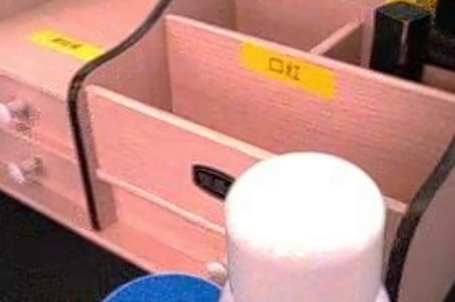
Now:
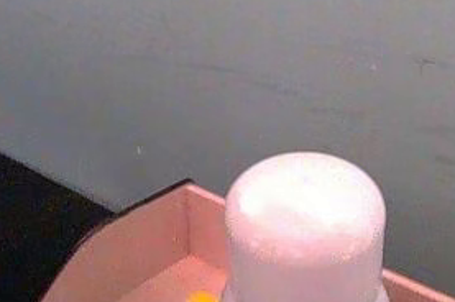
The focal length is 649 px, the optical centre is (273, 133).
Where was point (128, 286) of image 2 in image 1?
out of view
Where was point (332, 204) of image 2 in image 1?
moved
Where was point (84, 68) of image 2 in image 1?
out of view
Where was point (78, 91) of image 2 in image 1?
out of view
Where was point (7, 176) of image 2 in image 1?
out of view
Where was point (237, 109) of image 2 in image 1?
out of view
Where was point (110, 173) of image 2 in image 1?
out of view
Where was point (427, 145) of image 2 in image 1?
out of view
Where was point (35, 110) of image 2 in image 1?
out of view
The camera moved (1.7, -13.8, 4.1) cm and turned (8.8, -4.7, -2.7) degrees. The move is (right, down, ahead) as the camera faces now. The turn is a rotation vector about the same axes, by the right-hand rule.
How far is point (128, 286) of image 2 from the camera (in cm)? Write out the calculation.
In image 1: out of view, so can't triangulate
Depth ≈ 40.5 cm
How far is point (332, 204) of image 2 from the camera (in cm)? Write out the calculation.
In image 1: it moved, so can't triangulate
Depth ≈ 12.6 cm
